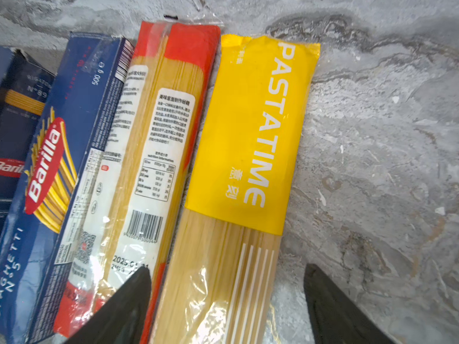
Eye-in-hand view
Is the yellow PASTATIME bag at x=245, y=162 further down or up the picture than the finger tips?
up
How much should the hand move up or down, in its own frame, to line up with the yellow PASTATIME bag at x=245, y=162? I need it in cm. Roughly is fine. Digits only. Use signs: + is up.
2
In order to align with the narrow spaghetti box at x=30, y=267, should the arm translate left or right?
left
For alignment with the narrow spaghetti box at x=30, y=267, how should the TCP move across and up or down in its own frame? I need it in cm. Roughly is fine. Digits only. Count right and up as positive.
-16, -6
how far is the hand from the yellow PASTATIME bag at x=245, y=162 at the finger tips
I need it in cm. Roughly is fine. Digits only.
8
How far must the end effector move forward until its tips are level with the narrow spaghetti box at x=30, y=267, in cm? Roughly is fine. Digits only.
5
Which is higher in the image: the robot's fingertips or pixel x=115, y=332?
the robot's fingertips
